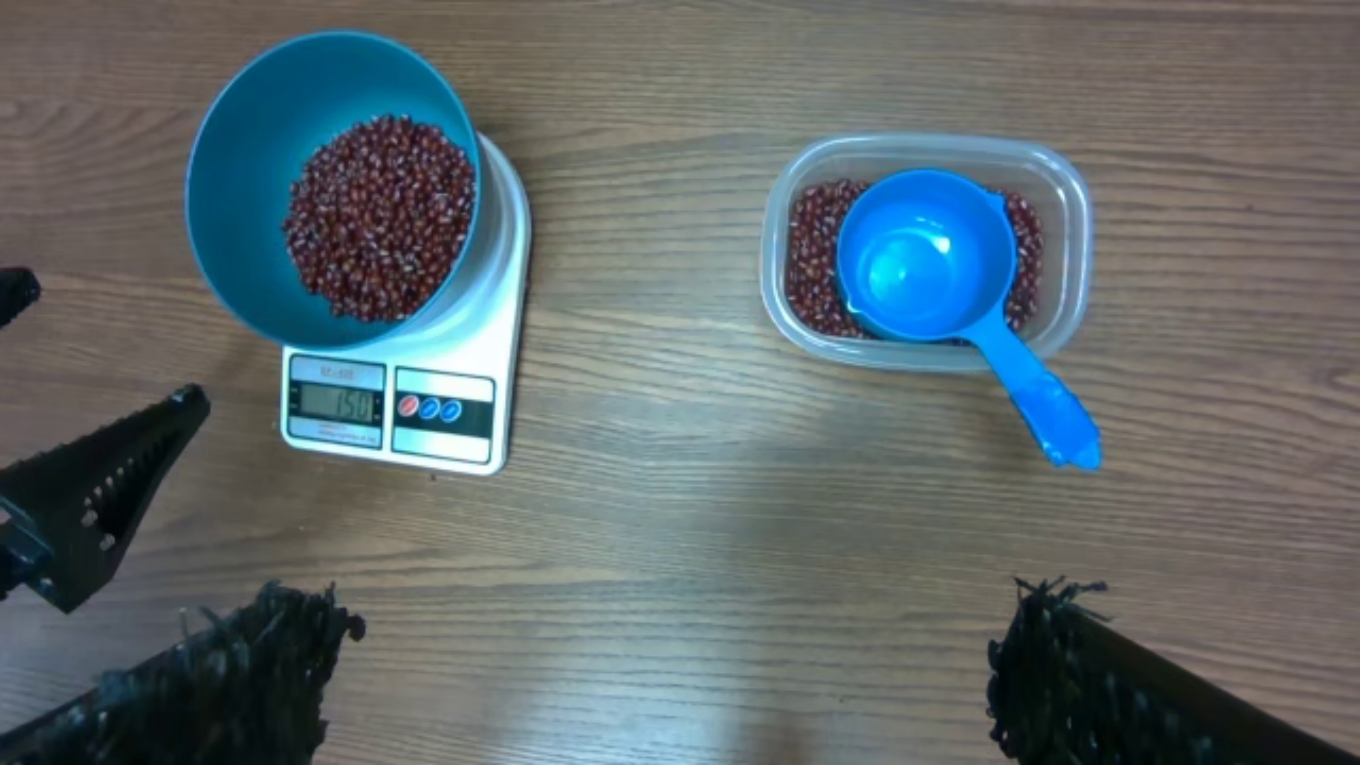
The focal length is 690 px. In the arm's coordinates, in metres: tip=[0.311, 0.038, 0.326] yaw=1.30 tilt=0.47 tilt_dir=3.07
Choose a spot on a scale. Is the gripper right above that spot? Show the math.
Scale: pixel (398, 402)
Where the gripper would land: (731, 450)
Error right in the image ~ -0.210 m
Error up in the image ~ 0.029 m
Image right, in the arm's axes = (cos(yaw), sin(yaw)) = (cos(1.30), sin(1.30)) = (0.267, 0.964)
Image up, in the arm's axes = (-sin(yaw), cos(yaw)) = (-0.964, 0.267)
Move = error right * image right + error up * image up = -0.210 * (0.267, 0.964) + 0.029 * (-0.964, 0.267) = (-0.084, -0.195) m
Goal = tip + move = (0.311, 0.038) + (-0.084, -0.195) = (0.227, -0.157) m
Distance to move = sqrt((-0.084)**2 + (-0.195)**2) = 0.212 m
Lined up (within 0.02 m)? 0.212 >= 0.02, so no
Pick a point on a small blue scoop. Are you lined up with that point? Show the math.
Small blue scoop: pixel (927, 241)
Where the gripper would land: (731, 450)
Error right in the image ~ 0.112 m
Error up in the image ~ 0.121 m
Image right, in the arm's axes = (cos(yaw), sin(yaw)) = (cos(1.30), sin(1.30)) = (0.267, 0.964)
Image up, in the arm's axes = (-sin(yaw), cos(yaw)) = (-0.964, 0.267)
Move = error right * image right + error up * image up = 0.112 * (0.267, 0.964) + 0.121 * (-0.964, 0.267) = (-0.087, 0.140) m
Goal = tip + move = (0.311, 0.038) + (-0.087, 0.140) = (0.224, 0.178) m
Distance to move = sqrt((-0.087)**2 + 0.140**2) = 0.165 m
Lined up (within 0.02 m)? 0.165 >= 0.02, so no
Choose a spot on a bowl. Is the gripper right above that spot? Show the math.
Bowl: pixel (336, 77)
Where the gripper would land: (731, 450)
Error right in the image ~ -0.220 m
Error up in the image ~ 0.212 m
Image right, in the arm's axes = (cos(yaw), sin(yaw)) = (cos(1.30), sin(1.30)) = (0.267, 0.964)
Image up, in the arm's axes = (-sin(yaw), cos(yaw)) = (-0.964, 0.267)
Move = error right * image right + error up * image up = -0.220 * (0.267, 0.964) + 0.212 * (-0.964, 0.267) = (-0.263, -0.155) m
Goal = tip + move = (0.311, 0.038) + (-0.263, -0.155) = (0.048, -0.117) m
Distance to move = sqrt((-0.263)**2 + (-0.155)**2) = 0.305 m
Lined up (within 0.02 m)? 0.305 >= 0.02, so no
